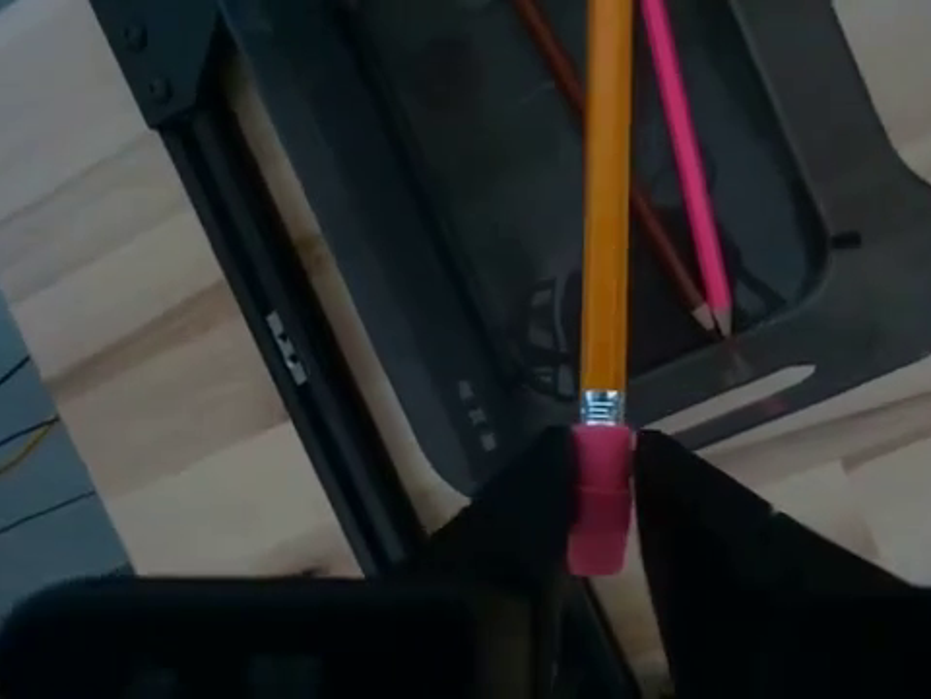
Operator: Is the pointing axis of your fingers within 3.3 centimetres of the dark grey bin located at [784, 216]?
Robot: No.
Operator: Is the pointing axis of your fingers within 3.2 centimetres of the thin brown pencil located at [559, 65]?
Robot: No.
Operator: Is the pointing axis of your fingers within 3 centimetres of the pink pencil located at [687, 164]?
Robot: No.
Operator: Is the pointing axis of your fingers within 3 centimetres of the orange pencil located at [608, 195]?
Robot: No.
Operator: Is the pink pencil located at [687, 164] still farther away than 5.7 centimetres along the line the tool tip is pointing?
Robot: Yes.
